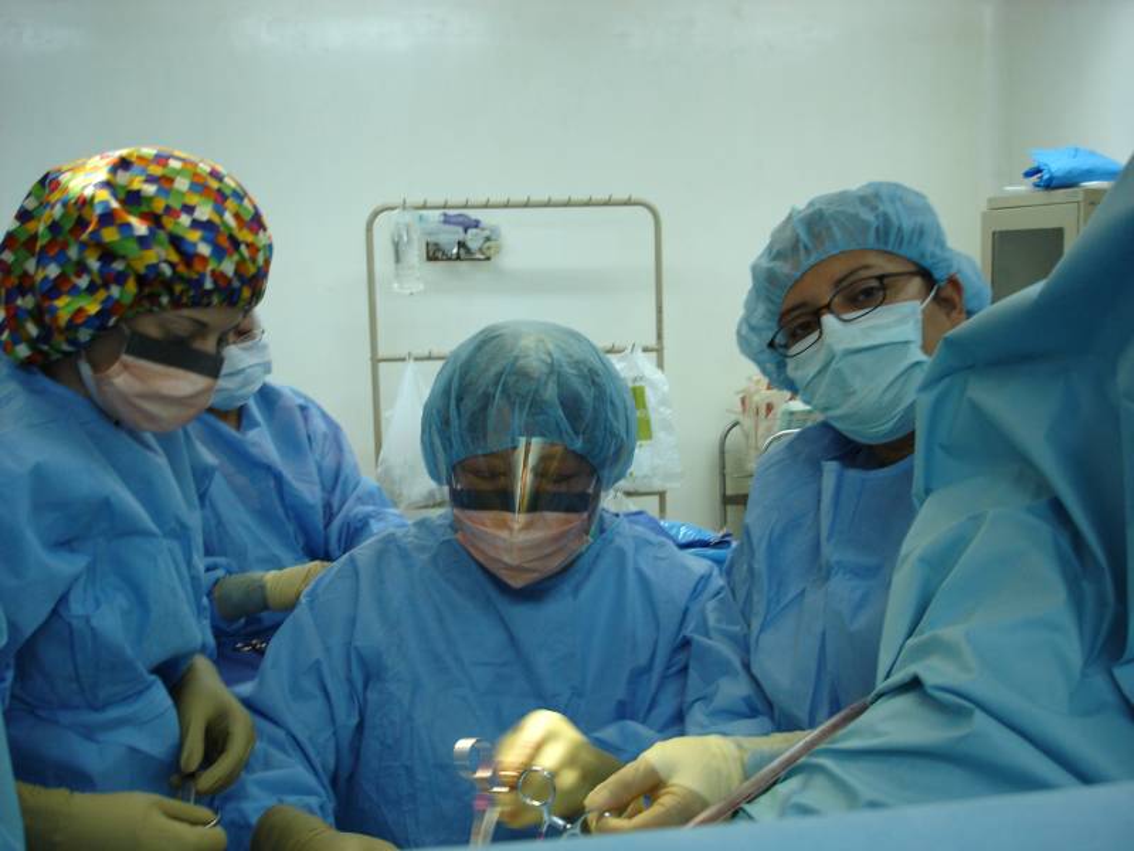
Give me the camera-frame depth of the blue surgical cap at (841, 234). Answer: around 1.42 metres
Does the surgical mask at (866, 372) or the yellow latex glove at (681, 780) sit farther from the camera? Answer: the surgical mask
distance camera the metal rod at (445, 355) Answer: around 2.83 metres
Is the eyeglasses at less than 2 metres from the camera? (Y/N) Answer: Y
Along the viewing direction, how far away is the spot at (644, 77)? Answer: around 2.89 metres
